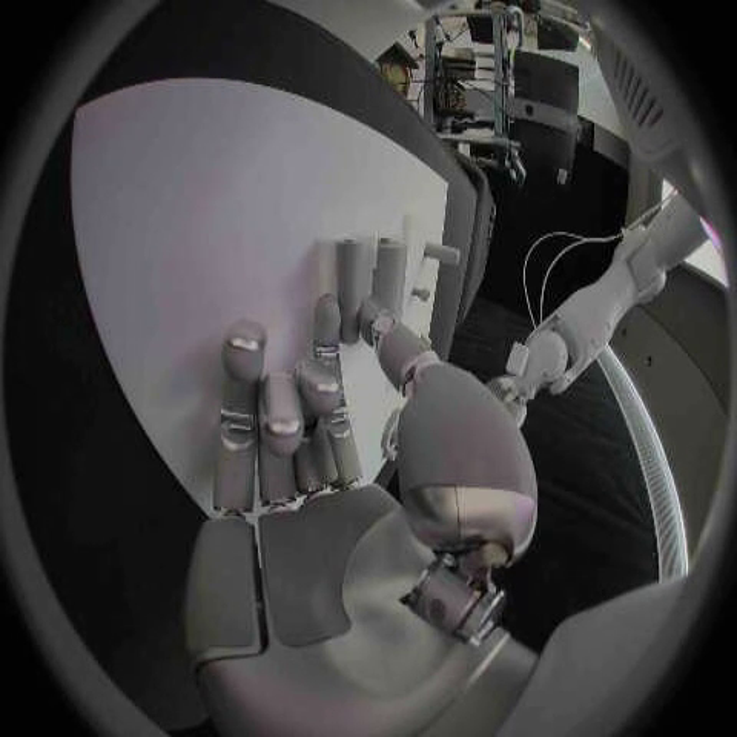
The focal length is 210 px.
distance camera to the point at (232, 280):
8 centimetres
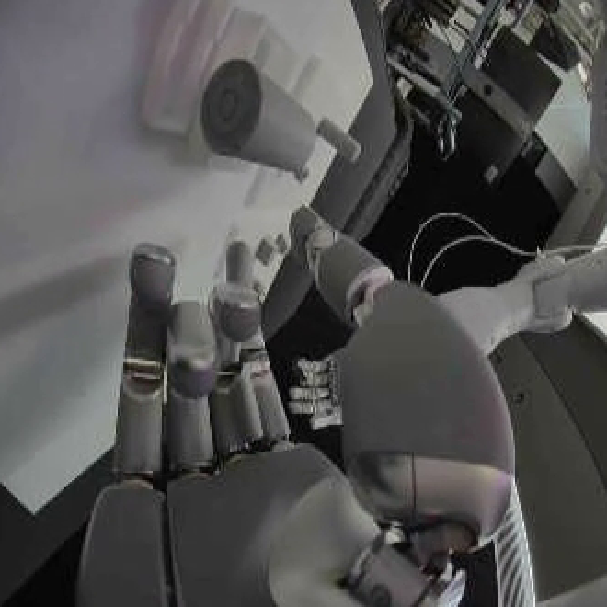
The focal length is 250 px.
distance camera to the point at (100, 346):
13 centimetres
